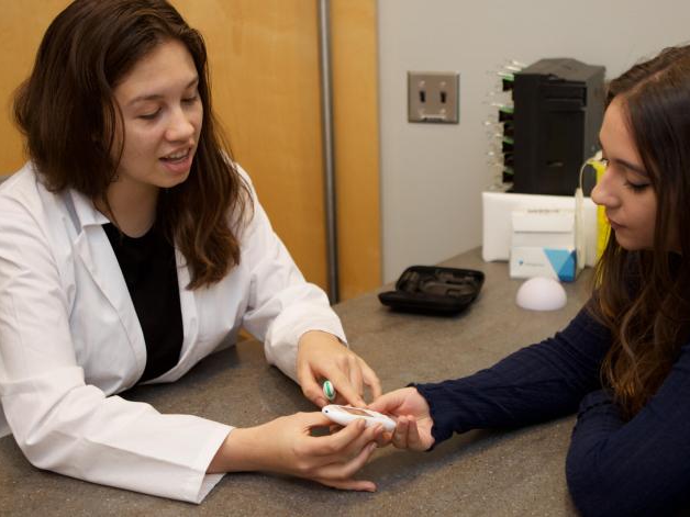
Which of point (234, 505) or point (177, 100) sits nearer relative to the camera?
point (234, 505)

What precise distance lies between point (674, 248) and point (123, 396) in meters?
0.80

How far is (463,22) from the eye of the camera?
2293 mm

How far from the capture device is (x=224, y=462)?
3.53ft

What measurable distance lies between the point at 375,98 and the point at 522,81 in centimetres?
64

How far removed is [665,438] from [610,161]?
0.32 m

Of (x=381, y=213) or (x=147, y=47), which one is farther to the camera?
(x=381, y=213)

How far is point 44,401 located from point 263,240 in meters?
0.53

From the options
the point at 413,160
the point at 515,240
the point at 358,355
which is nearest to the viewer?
the point at 358,355

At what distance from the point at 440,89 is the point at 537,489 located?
1504 mm

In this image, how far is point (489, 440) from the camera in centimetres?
117

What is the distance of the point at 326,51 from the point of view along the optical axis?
99.1 inches

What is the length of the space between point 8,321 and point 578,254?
115cm

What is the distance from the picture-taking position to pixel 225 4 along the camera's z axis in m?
2.28

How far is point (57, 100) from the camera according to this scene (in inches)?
50.1

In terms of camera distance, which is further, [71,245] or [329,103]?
[329,103]

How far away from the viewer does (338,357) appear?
4.24 ft

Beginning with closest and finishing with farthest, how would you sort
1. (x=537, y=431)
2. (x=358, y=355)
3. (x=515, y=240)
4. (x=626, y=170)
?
(x=626, y=170), (x=537, y=431), (x=358, y=355), (x=515, y=240)

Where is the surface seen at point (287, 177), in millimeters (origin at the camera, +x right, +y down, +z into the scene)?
(-160, -227, 2557)

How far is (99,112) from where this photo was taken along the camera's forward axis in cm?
128

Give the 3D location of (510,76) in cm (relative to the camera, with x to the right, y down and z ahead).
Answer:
(37, -41, 204)

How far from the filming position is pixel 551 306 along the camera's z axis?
166 cm

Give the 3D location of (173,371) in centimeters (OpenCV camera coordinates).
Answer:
(-26, 17, 139)
